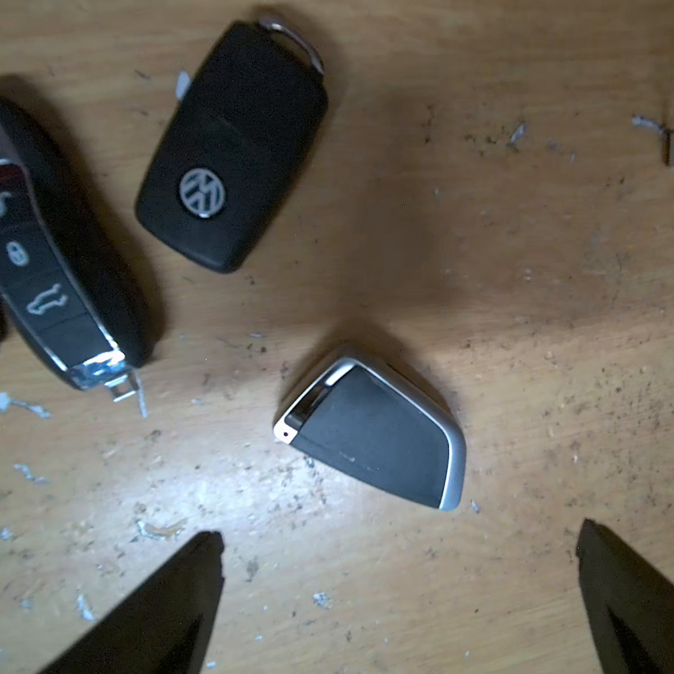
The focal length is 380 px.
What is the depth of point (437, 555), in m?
0.165
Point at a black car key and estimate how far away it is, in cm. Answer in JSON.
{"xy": [237, 139], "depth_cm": 10.6}
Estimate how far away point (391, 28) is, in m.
0.120
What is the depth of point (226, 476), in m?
0.142
